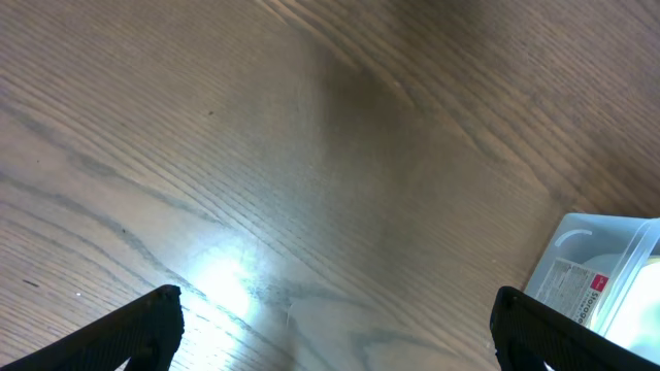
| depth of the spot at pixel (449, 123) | 31.4 cm |
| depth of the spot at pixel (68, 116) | 28.6 cm |
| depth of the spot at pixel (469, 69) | 31.2 cm |
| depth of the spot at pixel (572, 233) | 30.4 cm |
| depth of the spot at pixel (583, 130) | 32.5 cm |
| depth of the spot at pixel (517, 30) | 31.4 cm |
